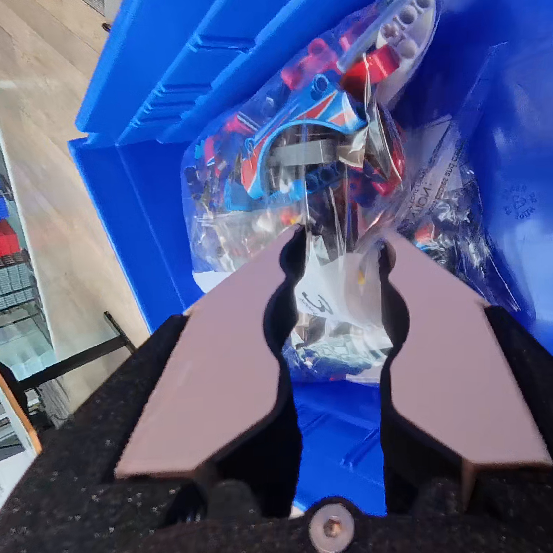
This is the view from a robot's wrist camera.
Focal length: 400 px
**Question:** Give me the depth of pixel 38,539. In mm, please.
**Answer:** It's 62 millimetres away.

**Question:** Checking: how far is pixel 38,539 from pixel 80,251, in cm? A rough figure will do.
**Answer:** It comes to 357 centimetres.

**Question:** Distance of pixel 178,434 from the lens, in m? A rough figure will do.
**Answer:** Somewhere near 0.07 metres.

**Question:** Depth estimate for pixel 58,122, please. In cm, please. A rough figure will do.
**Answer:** About 265 centimetres from the camera.

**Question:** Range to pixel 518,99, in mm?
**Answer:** Looks like 136 millimetres.

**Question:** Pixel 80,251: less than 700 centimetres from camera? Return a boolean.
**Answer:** true

